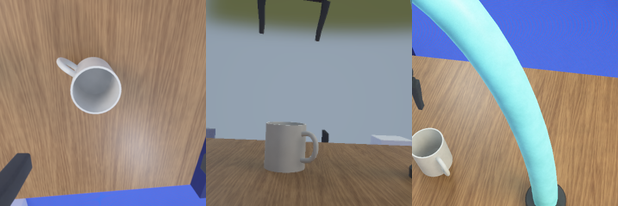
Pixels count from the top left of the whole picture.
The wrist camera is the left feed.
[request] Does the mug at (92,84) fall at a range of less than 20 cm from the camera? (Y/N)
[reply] N.
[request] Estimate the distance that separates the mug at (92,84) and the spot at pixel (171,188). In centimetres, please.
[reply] 182.5 cm.
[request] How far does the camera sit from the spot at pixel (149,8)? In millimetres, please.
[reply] 298 mm.
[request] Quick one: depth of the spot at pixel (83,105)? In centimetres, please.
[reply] 28.3 cm.
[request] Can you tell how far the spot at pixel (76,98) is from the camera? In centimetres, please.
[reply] 27.7 cm.
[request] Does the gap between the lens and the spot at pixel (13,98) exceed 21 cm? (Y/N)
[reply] Y.
